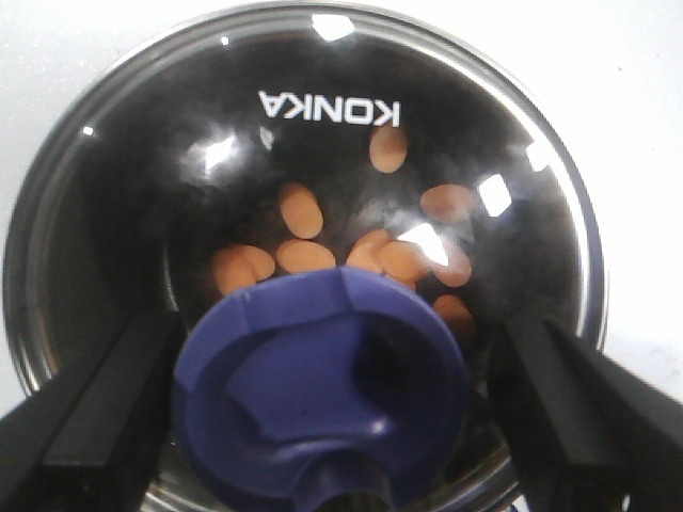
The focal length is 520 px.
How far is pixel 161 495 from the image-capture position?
159 mm

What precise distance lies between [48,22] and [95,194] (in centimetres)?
11.3

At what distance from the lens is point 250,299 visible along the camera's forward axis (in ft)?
0.31

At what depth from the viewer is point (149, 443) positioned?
8.7 centimetres

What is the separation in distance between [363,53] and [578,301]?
9.8 centimetres

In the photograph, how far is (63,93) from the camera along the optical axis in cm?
22.8

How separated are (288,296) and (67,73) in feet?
0.62

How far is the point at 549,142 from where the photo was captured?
15.2cm

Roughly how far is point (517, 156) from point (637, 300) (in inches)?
5.45

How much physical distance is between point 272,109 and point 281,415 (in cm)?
9.4

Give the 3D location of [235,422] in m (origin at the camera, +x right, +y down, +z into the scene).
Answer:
(-0.020, 0.036, 0.099)

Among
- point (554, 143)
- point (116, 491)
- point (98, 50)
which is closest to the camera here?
point (116, 491)

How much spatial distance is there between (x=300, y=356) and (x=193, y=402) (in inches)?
0.81

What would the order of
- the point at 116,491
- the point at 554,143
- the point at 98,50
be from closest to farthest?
1. the point at 116,491
2. the point at 554,143
3. the point at 98,50

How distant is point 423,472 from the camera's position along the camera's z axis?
97 mm

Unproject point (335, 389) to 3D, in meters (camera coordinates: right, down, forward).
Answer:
(-0.001, 0.030, 0.101)

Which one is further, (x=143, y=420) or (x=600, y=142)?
(x=600, y=142)

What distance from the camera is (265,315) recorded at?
0.09 metres

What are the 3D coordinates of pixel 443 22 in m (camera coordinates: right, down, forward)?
(0.043, -0.090, 0.225)

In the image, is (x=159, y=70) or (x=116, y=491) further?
(x=159, y=70)

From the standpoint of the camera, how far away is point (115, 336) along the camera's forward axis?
0.10m

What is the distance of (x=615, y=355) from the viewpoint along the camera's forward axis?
25.2 centimetres

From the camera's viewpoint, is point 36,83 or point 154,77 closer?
point 154,77
